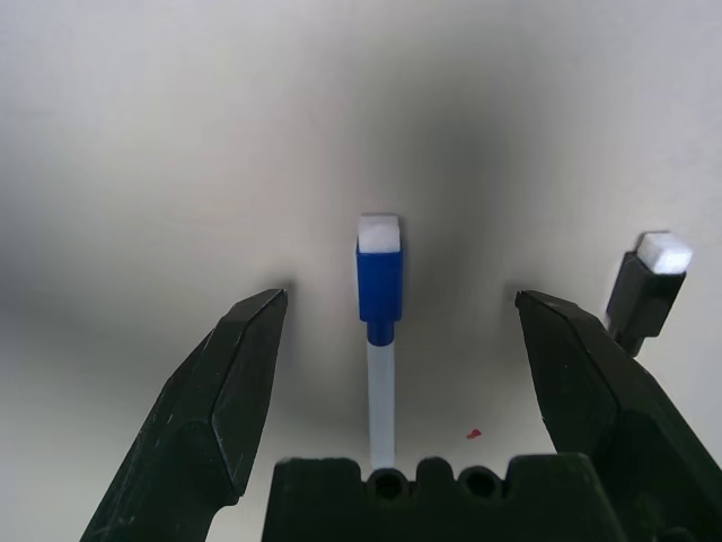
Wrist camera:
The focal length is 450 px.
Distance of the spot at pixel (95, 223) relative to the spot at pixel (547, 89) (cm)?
About 12.0 cm.
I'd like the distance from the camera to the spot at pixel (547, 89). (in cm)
About 10.2 cm.
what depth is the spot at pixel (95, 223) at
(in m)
About 0.120 m.
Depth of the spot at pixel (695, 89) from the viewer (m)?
About 0.102 m.
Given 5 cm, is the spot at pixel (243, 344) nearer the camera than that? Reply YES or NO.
NO.
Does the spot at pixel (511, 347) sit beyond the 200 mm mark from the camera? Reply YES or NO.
NO.
